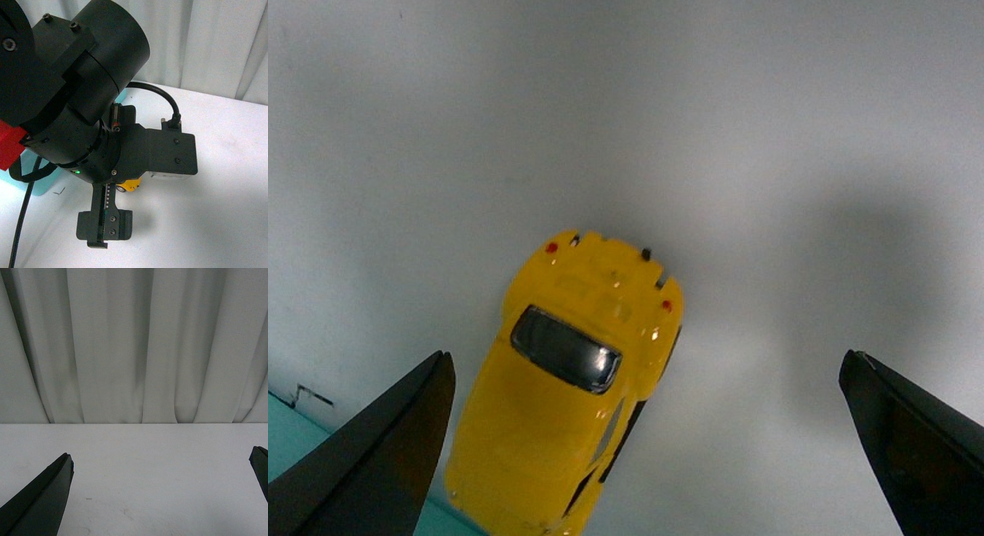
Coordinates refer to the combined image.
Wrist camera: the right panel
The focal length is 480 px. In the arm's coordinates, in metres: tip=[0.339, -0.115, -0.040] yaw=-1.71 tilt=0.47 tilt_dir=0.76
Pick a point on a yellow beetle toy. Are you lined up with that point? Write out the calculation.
Yellow beetle toy: at (567, 404)
Where the gripper would land: (643, 349)
Error right in the picture: about -0.013 m
Error up in the picture: about -0.012 m
Picture right, in the arm's axes = (cos(yaw), sin(yaw)) = (cos(-1.71), sin(-1.71)) = (-0.139, -0.990)
Picture up, in the arm's axes = (-sin(yaw), cos(yaw)) = (0.990, -0.139)
Move = error right * picture right + error up * picture up = -0.013 * (-0.139, -0.990) + (-0.012) * (0.990, -0.139) = (-0.010, 0.015) m
New position = tip + move = (0.339, -0.115) + (-0.010, 0.015) = (0.329, -0.100) m
Length of the move = sqrt((-0.010)^2 + 0.015^2) = 0.018 m
Lined up (within 0.02 m)? 0.018 < 0.02, so yes
